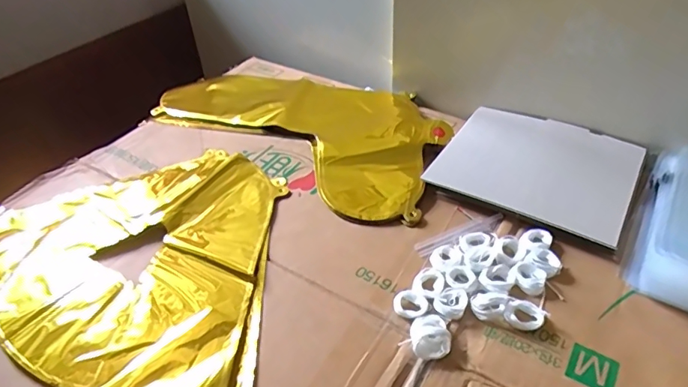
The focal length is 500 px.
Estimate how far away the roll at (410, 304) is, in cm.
41.9
